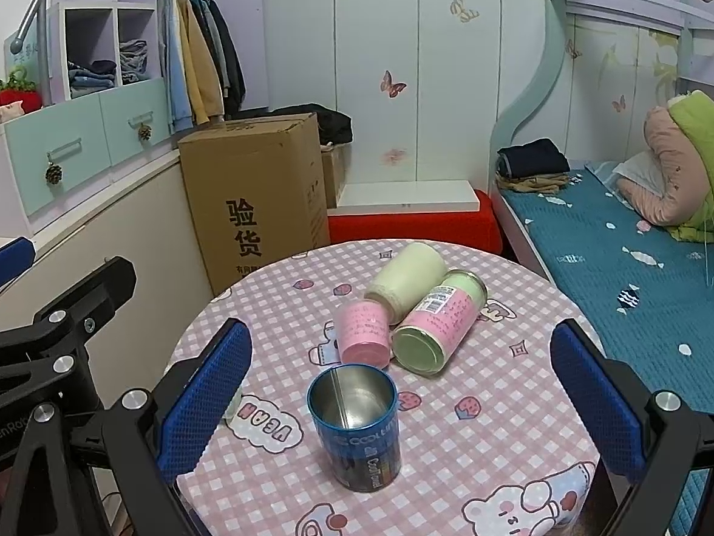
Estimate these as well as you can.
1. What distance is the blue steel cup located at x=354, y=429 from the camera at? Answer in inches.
approximately 8.7 in
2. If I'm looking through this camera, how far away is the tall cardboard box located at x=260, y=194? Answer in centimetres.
approximately 116.7 cm
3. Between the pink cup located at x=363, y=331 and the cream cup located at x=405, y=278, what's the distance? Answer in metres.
approximately 0.100 m
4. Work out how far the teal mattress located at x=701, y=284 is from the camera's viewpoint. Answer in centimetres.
approximately 90.2 cm
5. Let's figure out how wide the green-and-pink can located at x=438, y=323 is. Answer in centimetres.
approximately 6.6 cm
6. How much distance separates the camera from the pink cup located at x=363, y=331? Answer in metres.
approximately 0.393 m
